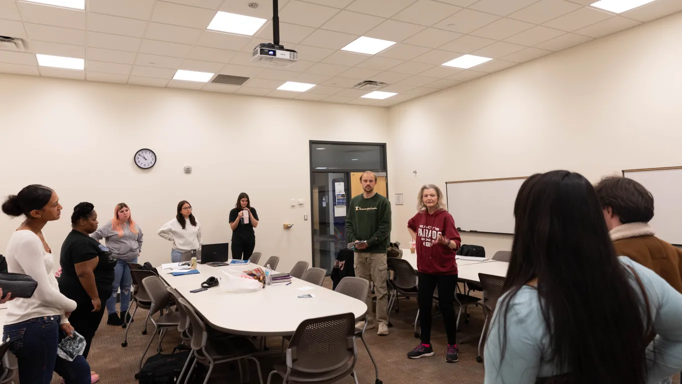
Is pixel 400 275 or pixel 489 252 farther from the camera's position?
pixel 489 252

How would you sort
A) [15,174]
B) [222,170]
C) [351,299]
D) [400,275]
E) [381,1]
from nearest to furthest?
[351,299], [381,1], [400,275], [15,174], [222,170]

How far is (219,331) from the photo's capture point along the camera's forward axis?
3.47 metres

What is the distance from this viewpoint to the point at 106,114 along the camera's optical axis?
669cm

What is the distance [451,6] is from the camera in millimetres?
4410

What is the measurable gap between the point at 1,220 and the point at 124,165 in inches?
69.5

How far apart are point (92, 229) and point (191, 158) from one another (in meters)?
4.55

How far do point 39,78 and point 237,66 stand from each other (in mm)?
3009

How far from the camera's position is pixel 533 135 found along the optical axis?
20.6 feet

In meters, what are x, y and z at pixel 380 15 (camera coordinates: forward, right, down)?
(4.59, 0.43, -1.93)

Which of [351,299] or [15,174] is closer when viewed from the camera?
[351,299]

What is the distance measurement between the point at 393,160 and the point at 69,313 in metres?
7.34

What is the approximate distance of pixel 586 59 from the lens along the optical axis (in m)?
5.58

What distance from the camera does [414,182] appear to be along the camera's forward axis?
8539 millimetres

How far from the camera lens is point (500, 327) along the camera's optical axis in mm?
935

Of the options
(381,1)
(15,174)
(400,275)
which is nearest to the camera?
(381,1)

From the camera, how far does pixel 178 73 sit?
21.1 feet

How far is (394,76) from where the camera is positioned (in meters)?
6.95

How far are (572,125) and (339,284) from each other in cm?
411

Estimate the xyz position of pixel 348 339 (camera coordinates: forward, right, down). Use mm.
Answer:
(2688, 46, 945)

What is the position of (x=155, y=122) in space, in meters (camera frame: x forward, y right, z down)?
(7.04, -3.12, -1.17)

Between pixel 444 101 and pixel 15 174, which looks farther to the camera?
pixel 444 101

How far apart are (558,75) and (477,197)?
227 centimetres
